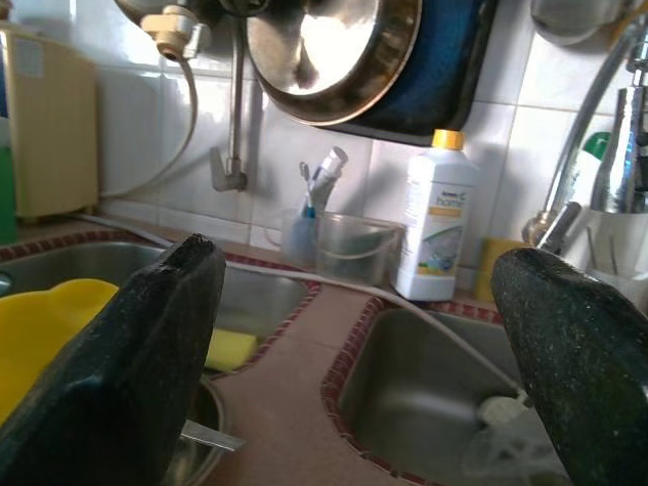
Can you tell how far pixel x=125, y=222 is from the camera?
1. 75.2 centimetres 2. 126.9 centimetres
1
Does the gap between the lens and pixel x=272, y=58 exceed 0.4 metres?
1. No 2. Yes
2
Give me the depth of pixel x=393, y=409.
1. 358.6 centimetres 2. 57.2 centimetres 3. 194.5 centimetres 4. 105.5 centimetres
2
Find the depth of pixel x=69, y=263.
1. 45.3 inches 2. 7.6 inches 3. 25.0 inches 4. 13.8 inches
3
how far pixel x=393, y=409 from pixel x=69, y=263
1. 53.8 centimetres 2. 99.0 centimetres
1
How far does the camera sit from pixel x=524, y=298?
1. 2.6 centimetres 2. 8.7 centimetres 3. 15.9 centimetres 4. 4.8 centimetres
2
